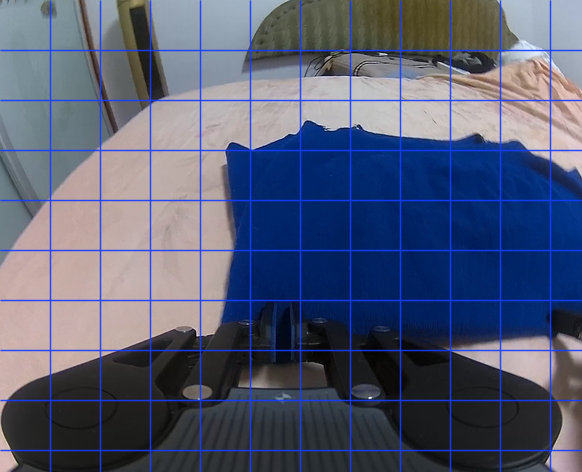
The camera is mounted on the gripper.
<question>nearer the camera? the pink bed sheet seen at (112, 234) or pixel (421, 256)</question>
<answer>pixel (421, 256)</answer>
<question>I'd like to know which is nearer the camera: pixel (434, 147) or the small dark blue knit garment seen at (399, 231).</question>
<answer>small dark blue knit garment seen at (399, 231)</answer>
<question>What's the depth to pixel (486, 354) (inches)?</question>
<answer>5.0</answer>
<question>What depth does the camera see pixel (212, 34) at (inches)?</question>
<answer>42.5</answer>
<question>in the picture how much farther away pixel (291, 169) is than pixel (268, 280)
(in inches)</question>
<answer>3.5</answer>
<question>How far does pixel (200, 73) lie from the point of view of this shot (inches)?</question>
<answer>47.2</answer>
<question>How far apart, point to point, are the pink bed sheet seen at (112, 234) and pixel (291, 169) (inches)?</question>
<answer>6.9</answer>
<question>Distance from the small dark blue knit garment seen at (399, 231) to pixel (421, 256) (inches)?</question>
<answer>1.0</answer>
